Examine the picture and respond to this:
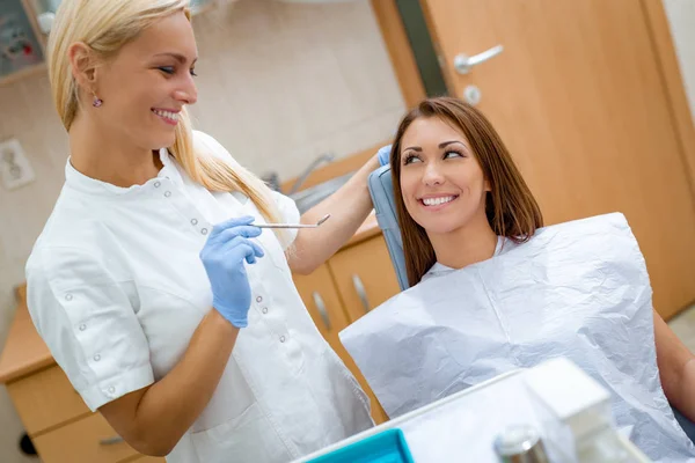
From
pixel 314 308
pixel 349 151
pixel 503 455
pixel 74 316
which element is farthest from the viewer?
pixel 349 151

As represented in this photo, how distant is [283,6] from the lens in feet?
8.21

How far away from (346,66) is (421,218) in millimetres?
1403

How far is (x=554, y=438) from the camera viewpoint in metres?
0.73

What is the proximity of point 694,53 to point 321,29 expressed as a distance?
139cm

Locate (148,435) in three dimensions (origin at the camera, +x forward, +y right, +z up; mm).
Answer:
(1040, -301, -310)

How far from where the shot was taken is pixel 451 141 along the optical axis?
1.30 meters

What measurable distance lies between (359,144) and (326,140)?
5.2 inches

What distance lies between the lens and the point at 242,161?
2545 mm

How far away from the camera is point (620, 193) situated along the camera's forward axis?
7.98ft

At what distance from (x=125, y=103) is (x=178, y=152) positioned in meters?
0.20

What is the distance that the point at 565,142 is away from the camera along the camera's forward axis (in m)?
2.30

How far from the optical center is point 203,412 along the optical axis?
1.15 metres

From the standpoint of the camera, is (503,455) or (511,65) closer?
(503,455)

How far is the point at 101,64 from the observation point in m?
1.02

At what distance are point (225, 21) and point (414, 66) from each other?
0.70m

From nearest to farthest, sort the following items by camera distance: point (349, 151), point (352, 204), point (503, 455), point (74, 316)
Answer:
point (503, 455), point (74, 316), point (352, 204), point (349, 151)

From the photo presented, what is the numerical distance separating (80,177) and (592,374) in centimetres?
91

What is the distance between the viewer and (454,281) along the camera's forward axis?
1327 millimetres

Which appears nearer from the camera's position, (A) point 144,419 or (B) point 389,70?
(A) point 144,419

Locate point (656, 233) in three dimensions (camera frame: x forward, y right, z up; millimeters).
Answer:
(2523, 1136, -6)

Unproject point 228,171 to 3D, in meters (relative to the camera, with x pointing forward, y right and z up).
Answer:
(1.30, -0.23, 0.11)

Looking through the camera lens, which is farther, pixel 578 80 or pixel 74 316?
pixel 578 80
